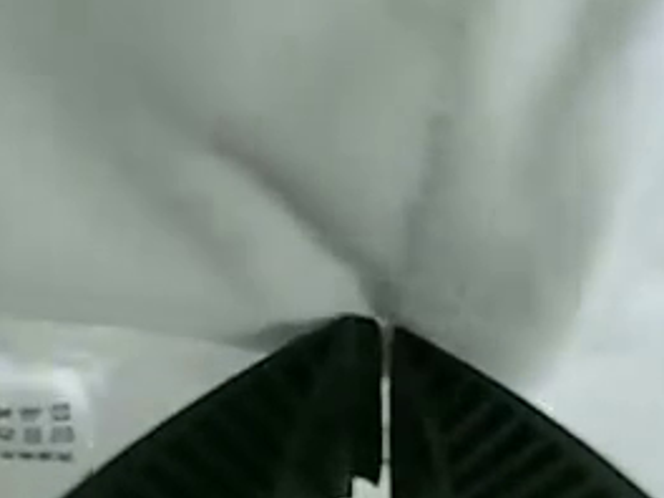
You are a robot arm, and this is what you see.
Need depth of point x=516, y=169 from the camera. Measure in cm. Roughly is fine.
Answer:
I'd say 14 cm.
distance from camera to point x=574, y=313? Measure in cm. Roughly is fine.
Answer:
It's 15 cm away.
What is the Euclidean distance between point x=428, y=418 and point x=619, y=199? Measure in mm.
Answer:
That's roughly 42 mm.
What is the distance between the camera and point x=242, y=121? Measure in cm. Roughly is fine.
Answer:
Roughly 14 cm from the viewpoint.
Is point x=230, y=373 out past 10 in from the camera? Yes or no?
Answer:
no
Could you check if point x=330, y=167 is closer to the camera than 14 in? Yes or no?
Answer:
yes
